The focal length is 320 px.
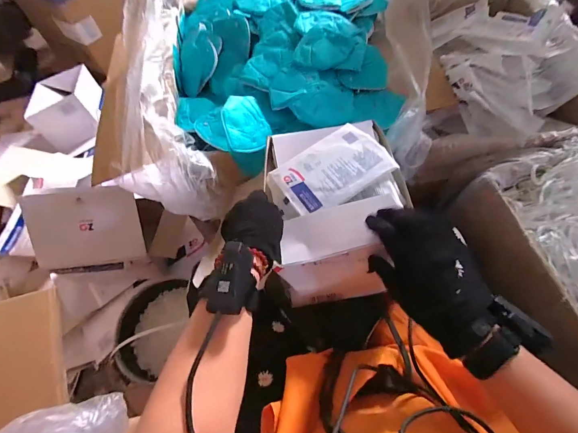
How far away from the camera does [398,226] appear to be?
389 mm

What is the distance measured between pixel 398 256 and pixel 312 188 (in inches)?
6.80

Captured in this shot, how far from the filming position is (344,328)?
60.4 centimetres

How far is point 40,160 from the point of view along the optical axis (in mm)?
1142

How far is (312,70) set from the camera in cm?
64.7

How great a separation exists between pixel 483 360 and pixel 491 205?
1.022 ft

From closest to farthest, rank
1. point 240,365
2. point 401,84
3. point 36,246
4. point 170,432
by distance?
1. point 170,432
2. point 240,365
3. point 401,84
4. point 36,246

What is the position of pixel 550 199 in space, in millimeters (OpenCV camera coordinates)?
(489, -32, 567)

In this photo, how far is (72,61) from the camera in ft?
5.158

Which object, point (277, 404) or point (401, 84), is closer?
point (277, 404)

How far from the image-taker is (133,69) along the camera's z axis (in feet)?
2.232

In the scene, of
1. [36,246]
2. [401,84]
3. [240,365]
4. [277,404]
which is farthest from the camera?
[36,246]

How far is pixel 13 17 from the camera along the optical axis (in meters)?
1.513

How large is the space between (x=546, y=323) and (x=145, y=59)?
2.897 feet

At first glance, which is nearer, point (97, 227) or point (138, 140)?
point (138, 140)

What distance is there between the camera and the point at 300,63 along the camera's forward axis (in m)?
0.656

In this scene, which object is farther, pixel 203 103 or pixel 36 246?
pixel 36 246

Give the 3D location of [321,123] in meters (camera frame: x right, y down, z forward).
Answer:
(0.066, -0.182, 0.612)

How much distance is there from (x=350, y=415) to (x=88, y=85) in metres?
1.476

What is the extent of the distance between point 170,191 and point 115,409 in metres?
0.363

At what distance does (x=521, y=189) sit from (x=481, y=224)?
0.137 metres

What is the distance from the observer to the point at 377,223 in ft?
1.335

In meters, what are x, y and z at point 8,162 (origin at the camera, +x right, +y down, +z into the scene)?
(-0.914, -0.180, 1.088)
